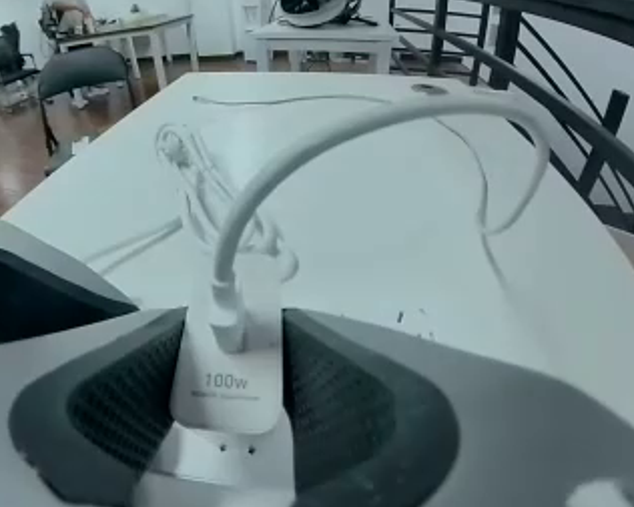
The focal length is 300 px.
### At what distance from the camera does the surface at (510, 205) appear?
About 281mm.

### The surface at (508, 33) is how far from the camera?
Its depth is about 1900mm.

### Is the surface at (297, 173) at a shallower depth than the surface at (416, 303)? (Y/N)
N

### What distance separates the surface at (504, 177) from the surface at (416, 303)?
I'd say 204mm.

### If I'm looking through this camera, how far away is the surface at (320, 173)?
I'd estimate 303mm.

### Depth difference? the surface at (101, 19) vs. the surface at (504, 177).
2288mm, approximately.

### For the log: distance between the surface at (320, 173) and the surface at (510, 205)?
My estimate is 189mm.

